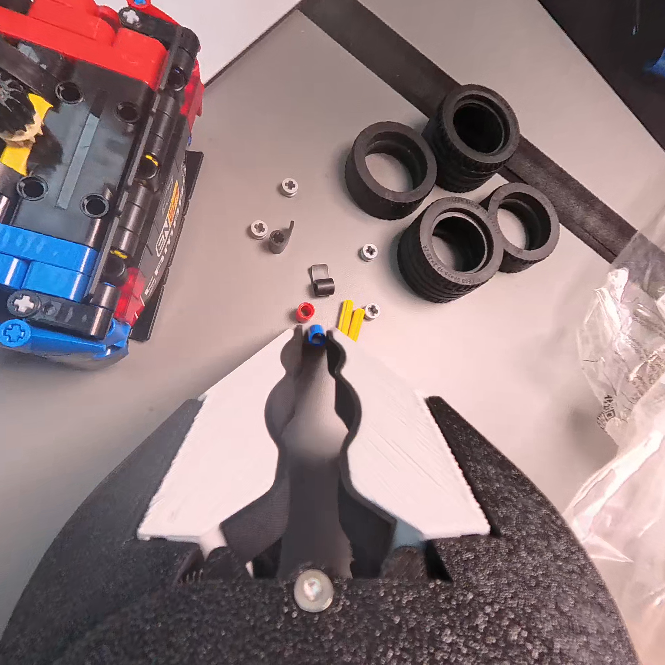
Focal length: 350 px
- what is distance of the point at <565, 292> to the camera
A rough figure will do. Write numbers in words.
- twenty centimetres
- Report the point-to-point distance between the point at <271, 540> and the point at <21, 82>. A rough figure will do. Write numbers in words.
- fourteen centimetres
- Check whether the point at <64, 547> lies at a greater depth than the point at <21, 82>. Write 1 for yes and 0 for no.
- 0
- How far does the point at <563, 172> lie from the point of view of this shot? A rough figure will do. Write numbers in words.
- twenty-two centimetres
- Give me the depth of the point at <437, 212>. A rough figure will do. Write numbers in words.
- sixteen centimetres
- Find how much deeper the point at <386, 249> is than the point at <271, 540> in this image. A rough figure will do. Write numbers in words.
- ten centimetres
